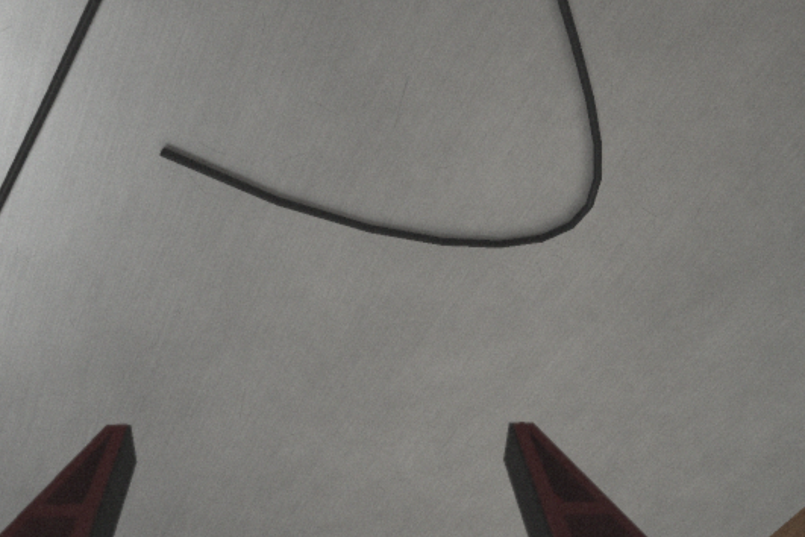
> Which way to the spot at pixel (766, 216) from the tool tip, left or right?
right
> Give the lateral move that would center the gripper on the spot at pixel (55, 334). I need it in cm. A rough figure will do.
11 cm left
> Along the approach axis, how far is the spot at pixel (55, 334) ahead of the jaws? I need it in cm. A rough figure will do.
approximately 13 cm
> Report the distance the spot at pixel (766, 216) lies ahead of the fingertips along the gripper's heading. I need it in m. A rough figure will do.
approximately 0.20 m
